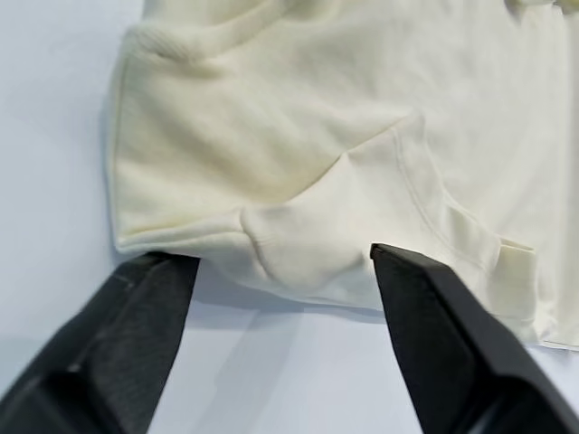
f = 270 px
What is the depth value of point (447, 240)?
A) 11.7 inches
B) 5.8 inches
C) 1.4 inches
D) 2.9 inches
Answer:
B)
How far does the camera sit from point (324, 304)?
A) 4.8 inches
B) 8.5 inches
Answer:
A)
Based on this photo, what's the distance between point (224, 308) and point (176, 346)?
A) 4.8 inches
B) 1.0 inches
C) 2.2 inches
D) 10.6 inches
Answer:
B)
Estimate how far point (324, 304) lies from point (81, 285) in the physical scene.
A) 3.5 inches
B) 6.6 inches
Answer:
A)
